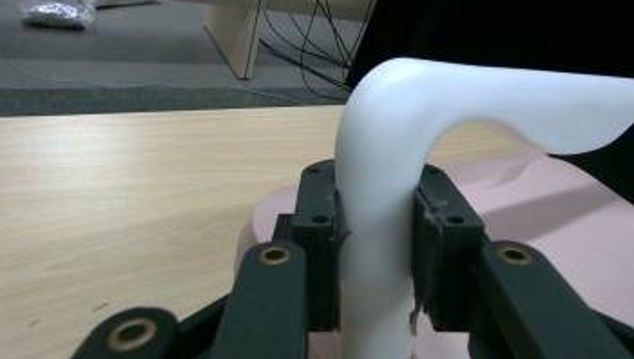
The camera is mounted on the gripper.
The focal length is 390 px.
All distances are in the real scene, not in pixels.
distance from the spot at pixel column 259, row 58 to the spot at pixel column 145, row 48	515 millimetres.
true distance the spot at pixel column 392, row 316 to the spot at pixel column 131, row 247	241 millimetres.
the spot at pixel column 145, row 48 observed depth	1756 millimetres.
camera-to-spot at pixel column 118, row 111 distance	1387 millimetres.
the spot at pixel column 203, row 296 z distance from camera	275 millimetres.
